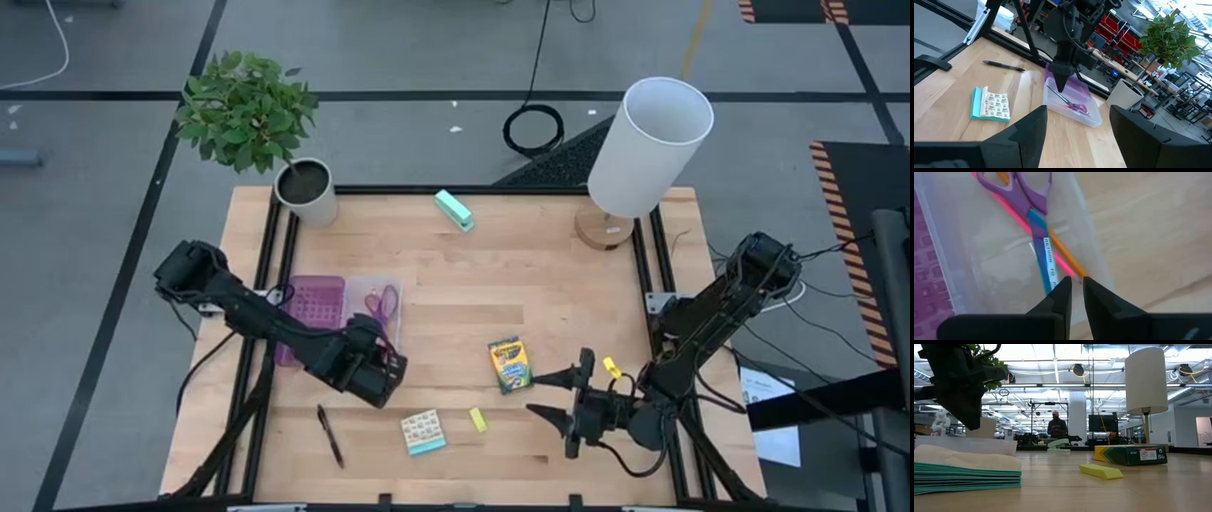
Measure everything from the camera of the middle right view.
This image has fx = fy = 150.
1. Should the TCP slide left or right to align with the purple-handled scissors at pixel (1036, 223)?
Left.
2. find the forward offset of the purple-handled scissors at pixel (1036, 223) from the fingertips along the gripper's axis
Roughly 0.045 meters.
